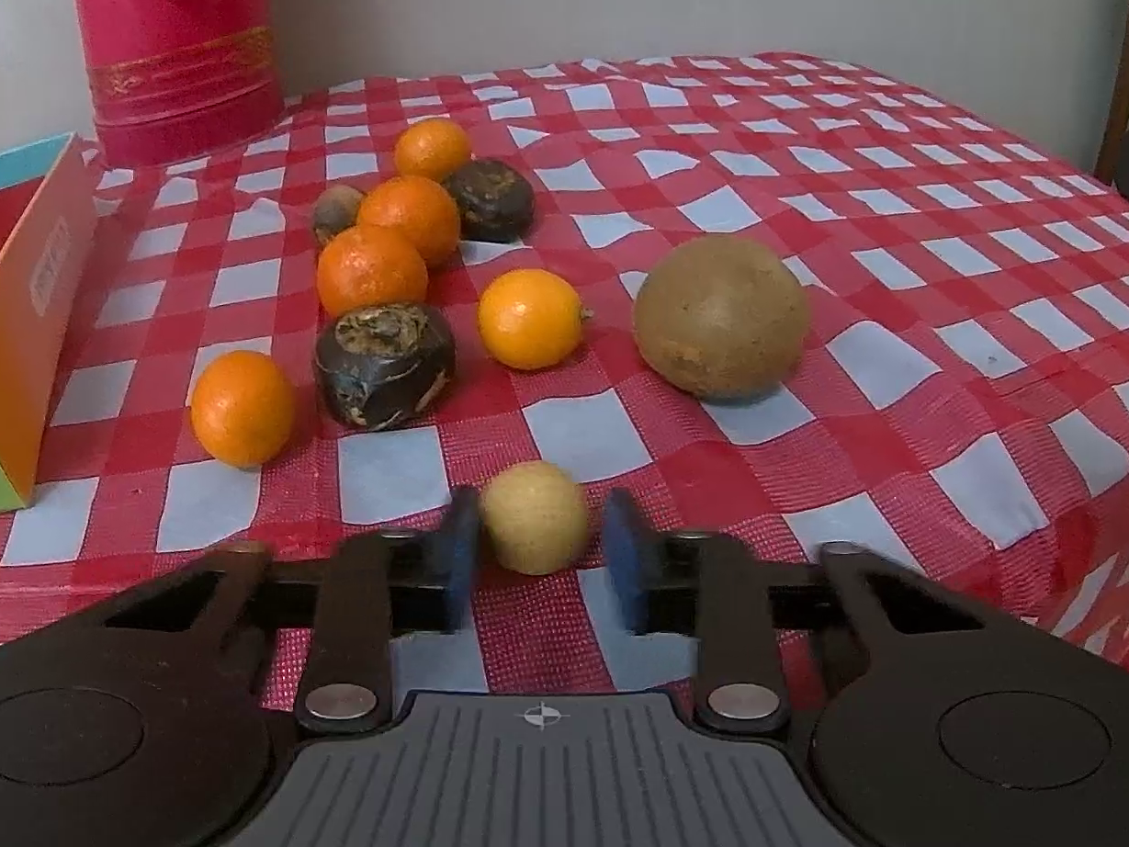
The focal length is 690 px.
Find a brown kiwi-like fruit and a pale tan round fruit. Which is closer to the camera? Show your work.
Brown kiwi-like fruit: at (382, 364), depth ~ 19.1 cm
Pale tan round fruit: at (535, 513), depth ~ 14.5 cm
Compare the depths: 14.5 < 19.1
Answer: pale tan round fruit
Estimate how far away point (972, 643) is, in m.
0.063
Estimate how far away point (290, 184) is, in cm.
36.4
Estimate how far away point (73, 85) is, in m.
0.474
